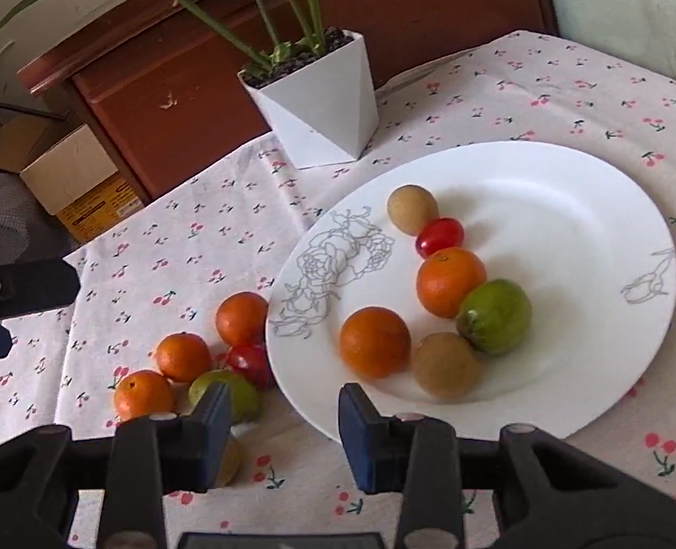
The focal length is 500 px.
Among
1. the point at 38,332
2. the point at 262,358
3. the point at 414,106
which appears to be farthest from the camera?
the point at 414,106

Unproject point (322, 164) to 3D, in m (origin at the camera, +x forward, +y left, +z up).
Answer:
(0.401, 0.011, 0.087)

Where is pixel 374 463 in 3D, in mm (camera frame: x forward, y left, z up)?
(93, -8, -36)

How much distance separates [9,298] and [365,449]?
132 millimetres

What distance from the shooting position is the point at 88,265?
0.42 metres

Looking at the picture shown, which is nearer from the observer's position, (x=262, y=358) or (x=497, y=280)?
(x=497, y=280)

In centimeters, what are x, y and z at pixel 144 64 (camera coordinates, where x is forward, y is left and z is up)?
(38.3, 15.9, 17.8)

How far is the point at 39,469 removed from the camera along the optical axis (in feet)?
0.21

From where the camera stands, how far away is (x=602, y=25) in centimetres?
40.2

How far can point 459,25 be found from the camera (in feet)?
1.44

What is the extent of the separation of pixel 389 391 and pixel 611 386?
0.10m

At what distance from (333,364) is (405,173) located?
143 millimetres

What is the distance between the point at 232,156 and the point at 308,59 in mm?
138

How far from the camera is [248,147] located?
1.479 feet

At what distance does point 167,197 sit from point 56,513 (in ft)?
1.38

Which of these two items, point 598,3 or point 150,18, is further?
point 598,3

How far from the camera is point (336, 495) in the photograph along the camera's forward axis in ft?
0.65

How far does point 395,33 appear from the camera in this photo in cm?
43.2

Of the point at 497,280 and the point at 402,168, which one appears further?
the point at 402,168

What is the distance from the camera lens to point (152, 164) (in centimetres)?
44.0

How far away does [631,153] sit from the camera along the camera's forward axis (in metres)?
0.27

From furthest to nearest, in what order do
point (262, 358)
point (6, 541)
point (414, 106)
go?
point (414, 106) > point (262, 358) > point (6, 541)

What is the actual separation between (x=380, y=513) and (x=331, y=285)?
0.13m
